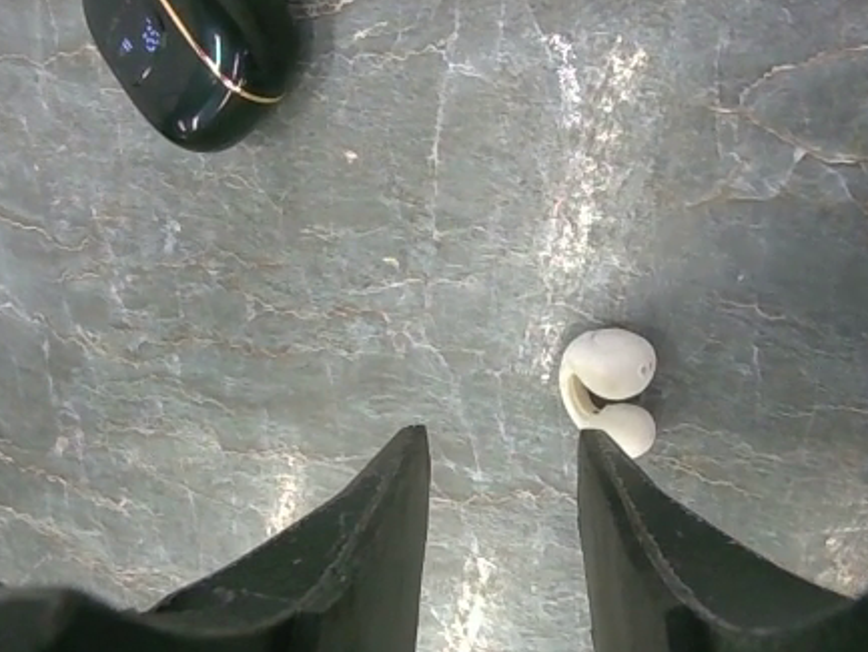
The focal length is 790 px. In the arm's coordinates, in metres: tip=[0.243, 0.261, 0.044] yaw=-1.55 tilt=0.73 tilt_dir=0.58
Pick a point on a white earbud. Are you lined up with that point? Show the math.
White earbud: at (608, 362)
Spot straight below the gripper: (561, 401)
Error right in the picture ≈ 0.012 m
Error up in the picture ≈ 0.012 m
Picture right, in the arm's axes = (cos(yaw), sin(yaw)) = (cos(-1.55), sin(-1.55)) = (0.021, -1.000)
Picture up, in the arm's axes = (-sin(yaw), cos(yaw)) = (1.000, 0.021)
Move = error right * picture right + error up * picture up = 0.012 * (0.021, -1.000) + 0.012 * (1.000, 0.021) = (0.012, -0.012) m
New position = tip + move = (0.243, 0.261) + (0.012, -0.012) = (0.255, 0.249) m
Length of the move = sqrt(0.012^2 + (-0.012)^2) = 0.017 m
Lined up (within 0.02 m)? 0.017 < 0.02, so yes
